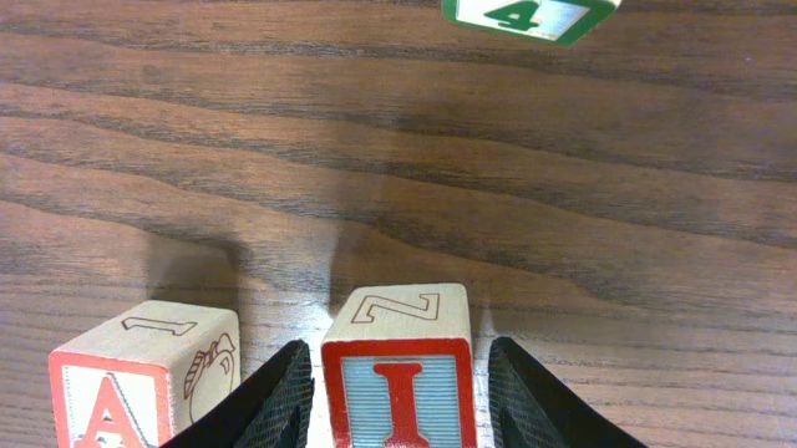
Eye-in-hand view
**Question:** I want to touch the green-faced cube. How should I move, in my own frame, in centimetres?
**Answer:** 3.0 to the right; 7.4 up; 1.4 forward

